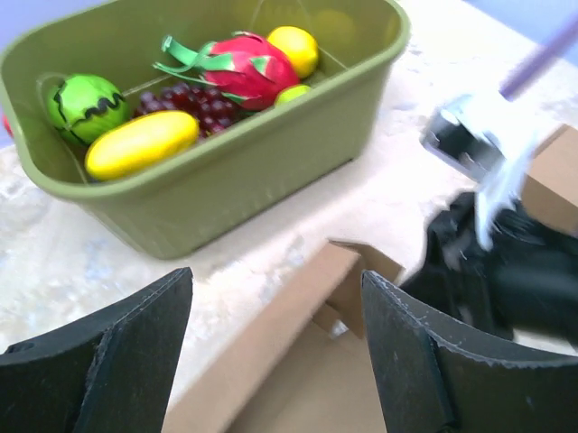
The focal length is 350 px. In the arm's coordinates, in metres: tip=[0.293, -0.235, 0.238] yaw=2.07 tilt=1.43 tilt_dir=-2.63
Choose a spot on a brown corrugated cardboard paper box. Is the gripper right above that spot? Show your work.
Brown corrugated cardboard paper box: at (287, 378)
Spot straight below the gripper: (287, 327)
Gap right in the picture ≈ -0.012 m
Gap up in the picture ≈ -0.004 m
Picture right, in the arm's axes = (cos(yaw), sin(yaw)) = (cos(2.07), sin(2.07)) = (-0.479, 0.878)
Picture up, in the arm's axes = (-sin(yaw), cos(yaw)) = (-0.878, -0.479)
Move = gap right × picture right + gap up × picture up = -0.012 × (-0.479, 0.878) + (-0.004) × (-0.878, -0.479) = (0.009, -0.009) m
Target = tip + move = (0.293, -0.235) + (0.009, -0.009) = (0.302, -0.244) m
Distance to move = √(0.009² + (-0.009)²) = 0.013 m
Lined up (within 0.02 m)? 0.013 < 0.02, so yes
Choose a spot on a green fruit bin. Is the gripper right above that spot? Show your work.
Green fruit bin: at (167, 209)
Spot straight below the gripper: (287, 327)
Gap right in the picture ≈ -0.110 m
Gap up in the picture ≈ 0.114 m
Picture right, in the arm's axes = (cos(yaw), sin(yaw)) = (cos(2.07), sin(2.07)) = (-0.479, 0.878)
Picture up, in the arm's axes = (-sin(yaw), cos(yaw)) = (-0.878, -0.479)
Move = gap right × picture right + gap up × picture up = -0.110 × (-0.479, 0.878) + 0.114 × (-0.878, -0.479) = (-0.047, -0.151) m
Target = tip + move = (0.293, -0.235) + (-0.047, -0.151) = (0.246, -0.386) m
Distance to move = √((-0.047)² + (-0.151)²) = 0.158 m
Lined up (within 0.02 m)? 0.158 ≥ 0.02, so no
